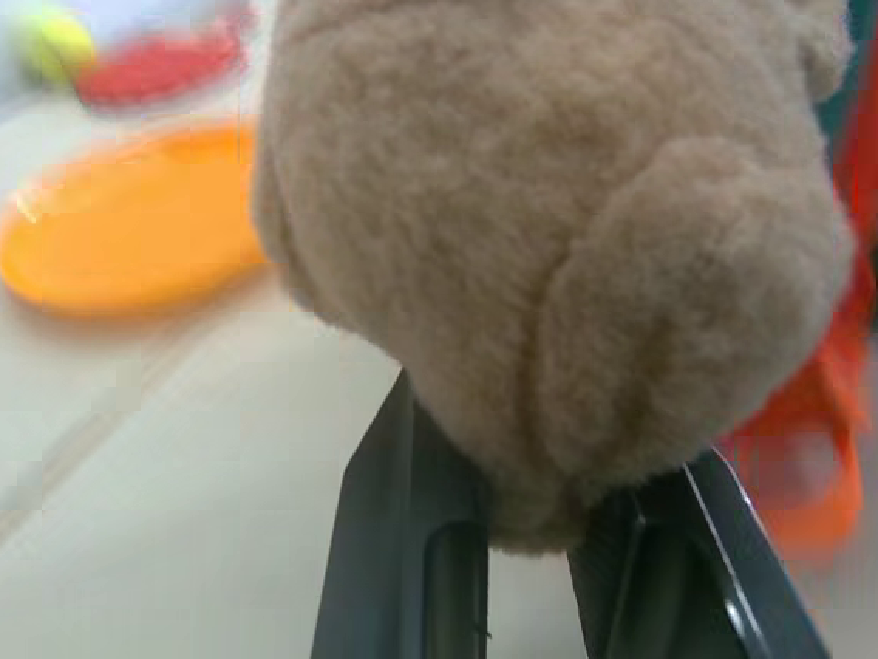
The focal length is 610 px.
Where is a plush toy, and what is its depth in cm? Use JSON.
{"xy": [563, 197], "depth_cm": 5.3}
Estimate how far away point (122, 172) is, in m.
0.424
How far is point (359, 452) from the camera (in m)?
0.064
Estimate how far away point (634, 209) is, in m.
0.052
